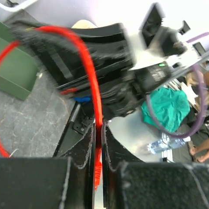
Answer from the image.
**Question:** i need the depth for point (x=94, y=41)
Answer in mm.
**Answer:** 199

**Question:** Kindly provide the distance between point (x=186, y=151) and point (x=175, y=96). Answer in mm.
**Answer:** 2112

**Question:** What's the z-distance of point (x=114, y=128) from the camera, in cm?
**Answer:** 12.5

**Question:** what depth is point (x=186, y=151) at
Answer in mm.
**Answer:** 2653

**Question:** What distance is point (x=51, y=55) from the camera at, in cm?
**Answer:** 18.4

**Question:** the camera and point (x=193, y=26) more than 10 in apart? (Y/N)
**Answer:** Y

